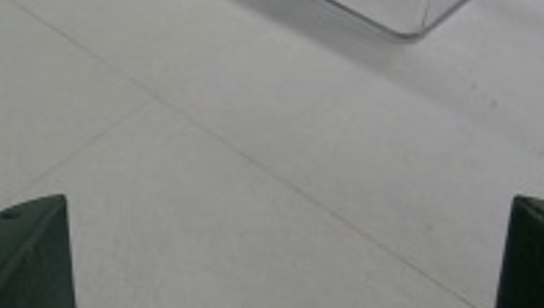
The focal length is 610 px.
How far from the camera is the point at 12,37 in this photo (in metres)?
0.211

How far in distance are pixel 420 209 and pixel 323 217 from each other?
0.091 feet

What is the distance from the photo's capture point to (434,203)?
17.3cm

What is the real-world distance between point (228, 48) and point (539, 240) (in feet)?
0.475

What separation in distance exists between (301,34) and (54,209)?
14.7cm

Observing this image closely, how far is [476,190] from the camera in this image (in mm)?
178

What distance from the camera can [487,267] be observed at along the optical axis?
0.524 ft

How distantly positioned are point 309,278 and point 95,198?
0.063 m

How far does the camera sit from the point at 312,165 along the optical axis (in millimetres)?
180

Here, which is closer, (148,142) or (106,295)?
(106,295)

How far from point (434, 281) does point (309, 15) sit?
4.51 inches

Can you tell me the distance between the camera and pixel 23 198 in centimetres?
16.5

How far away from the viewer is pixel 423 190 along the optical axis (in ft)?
0.578

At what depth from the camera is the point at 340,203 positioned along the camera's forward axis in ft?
0.560

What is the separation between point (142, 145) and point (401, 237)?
0.080m

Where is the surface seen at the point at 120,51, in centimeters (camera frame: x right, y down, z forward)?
(-5.2, -3.5, 20.9)

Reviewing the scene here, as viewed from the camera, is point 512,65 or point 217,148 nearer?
point 217,148

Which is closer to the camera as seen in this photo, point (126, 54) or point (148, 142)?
point (148, 142)

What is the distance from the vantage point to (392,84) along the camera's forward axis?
20.6 cm

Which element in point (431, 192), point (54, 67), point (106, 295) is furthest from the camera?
point (54, 67)

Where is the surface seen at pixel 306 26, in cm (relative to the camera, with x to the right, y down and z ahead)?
(1.2, -4.6, 22.4)

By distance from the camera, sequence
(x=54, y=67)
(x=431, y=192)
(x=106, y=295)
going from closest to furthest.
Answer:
(x=106, y=295) < (x=431, y=192) < (x=54, y=67)

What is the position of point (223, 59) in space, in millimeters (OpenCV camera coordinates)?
(-17, -32, 209)
